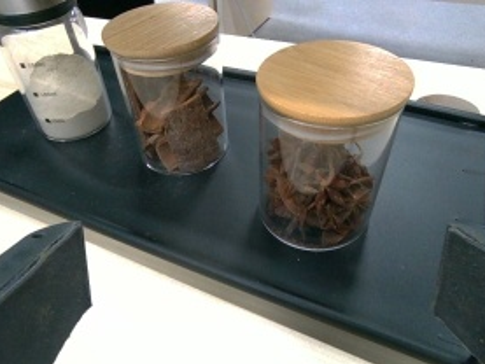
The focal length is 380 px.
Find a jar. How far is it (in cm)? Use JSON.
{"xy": [337, 84], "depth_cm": 16.2}
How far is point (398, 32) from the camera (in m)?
1.90
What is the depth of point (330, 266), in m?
0.20
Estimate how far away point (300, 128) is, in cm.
15.8
